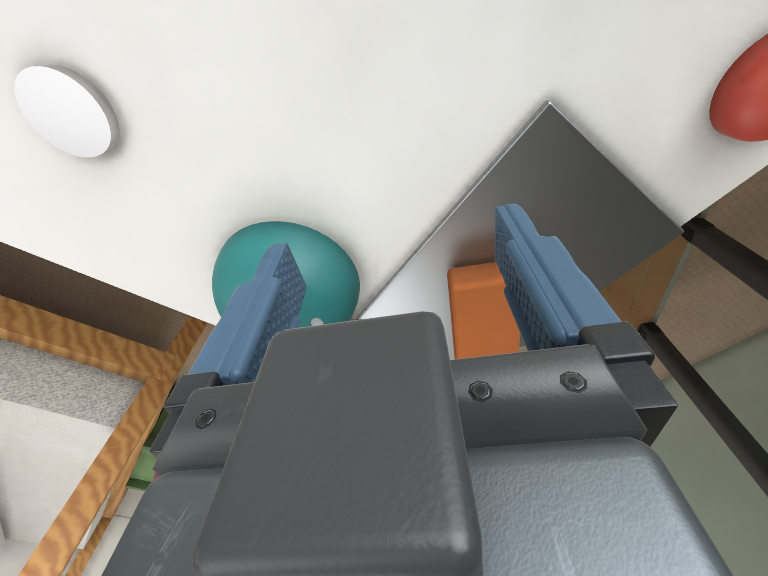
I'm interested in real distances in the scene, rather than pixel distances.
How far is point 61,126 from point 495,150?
0.24m

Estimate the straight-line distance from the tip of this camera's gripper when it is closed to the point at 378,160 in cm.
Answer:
7.2

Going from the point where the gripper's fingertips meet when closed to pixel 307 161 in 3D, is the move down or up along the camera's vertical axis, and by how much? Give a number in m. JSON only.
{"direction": "up", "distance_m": 0.058}

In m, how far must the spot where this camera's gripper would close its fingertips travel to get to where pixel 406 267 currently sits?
0.09

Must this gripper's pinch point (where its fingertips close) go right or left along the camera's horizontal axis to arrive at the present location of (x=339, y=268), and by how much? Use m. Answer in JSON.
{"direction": "left", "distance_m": 0.035}

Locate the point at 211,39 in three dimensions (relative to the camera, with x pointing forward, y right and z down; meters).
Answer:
(0.161, -0.085, -0.122)

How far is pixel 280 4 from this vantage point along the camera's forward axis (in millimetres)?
153

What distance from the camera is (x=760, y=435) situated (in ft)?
4.12

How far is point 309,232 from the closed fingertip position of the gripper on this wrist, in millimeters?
88

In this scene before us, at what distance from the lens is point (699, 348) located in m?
1.45

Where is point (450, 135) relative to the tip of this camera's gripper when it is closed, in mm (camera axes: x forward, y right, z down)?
(31, 34, -69)

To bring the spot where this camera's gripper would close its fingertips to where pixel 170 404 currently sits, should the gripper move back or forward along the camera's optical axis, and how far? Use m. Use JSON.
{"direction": "back", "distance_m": 0.067}

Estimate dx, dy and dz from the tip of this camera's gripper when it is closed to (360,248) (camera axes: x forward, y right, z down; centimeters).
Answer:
(8.1, -2.1, -1.1)

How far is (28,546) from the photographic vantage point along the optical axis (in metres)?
1.86

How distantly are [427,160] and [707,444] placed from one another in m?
1.91

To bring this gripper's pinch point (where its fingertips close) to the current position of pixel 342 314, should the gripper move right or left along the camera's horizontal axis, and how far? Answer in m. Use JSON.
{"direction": "left", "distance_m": 0.034}

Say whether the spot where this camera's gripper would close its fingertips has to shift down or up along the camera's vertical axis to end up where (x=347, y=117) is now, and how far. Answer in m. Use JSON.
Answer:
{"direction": "up", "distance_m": 0.077}

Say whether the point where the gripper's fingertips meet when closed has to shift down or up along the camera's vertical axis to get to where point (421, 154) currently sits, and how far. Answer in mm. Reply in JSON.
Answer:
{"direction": "up", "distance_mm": 61}

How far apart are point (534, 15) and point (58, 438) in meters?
1.52

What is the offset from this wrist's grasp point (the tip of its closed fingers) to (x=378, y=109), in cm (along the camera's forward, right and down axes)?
(2.3, -0.7, -8.0)
